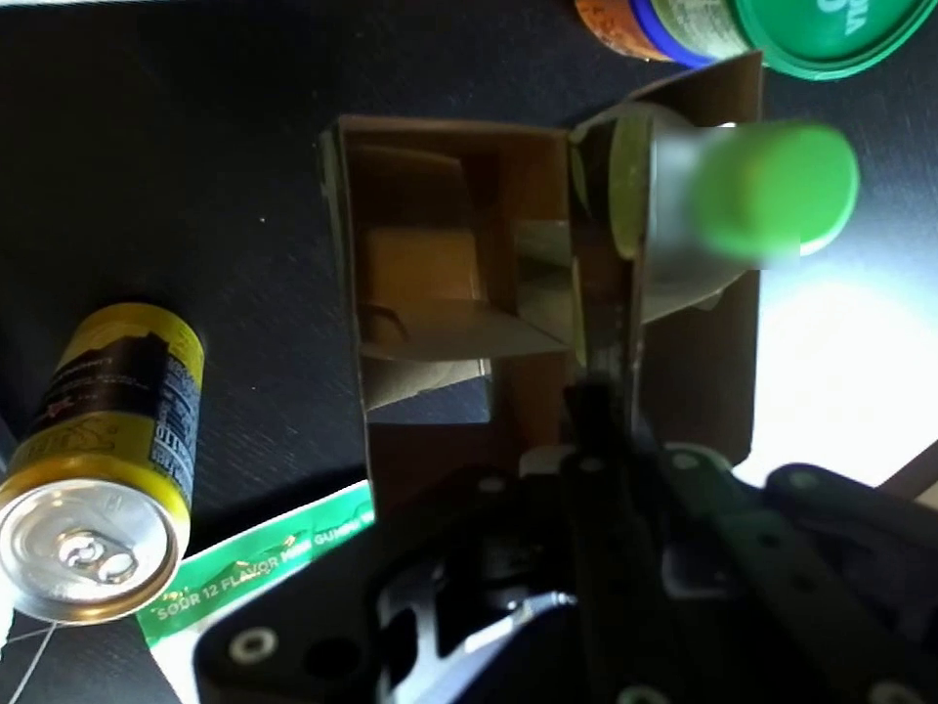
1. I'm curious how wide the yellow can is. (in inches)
2.2 inches
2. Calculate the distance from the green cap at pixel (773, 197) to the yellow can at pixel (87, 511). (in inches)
7.9 inches
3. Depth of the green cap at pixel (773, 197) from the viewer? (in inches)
4.5 inches
